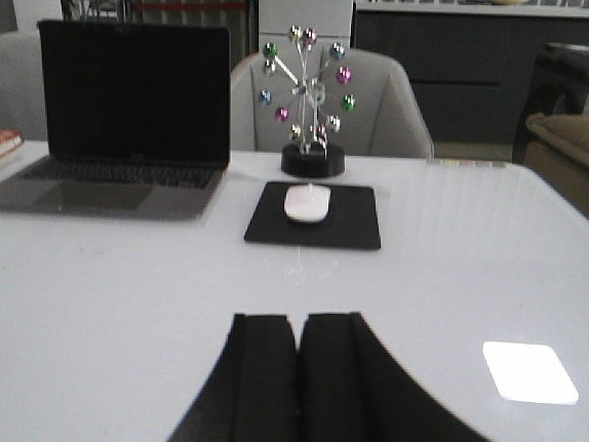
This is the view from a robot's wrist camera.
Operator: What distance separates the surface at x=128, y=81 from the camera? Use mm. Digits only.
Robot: 784
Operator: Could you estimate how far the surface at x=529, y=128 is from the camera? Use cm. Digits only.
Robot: 158.1
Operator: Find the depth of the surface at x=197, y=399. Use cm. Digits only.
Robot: 8.8
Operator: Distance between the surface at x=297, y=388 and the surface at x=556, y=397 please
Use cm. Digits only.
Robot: 36.4
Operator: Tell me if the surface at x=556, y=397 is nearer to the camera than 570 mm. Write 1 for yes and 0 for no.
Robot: 1
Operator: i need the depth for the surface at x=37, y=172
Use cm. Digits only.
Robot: 74.4
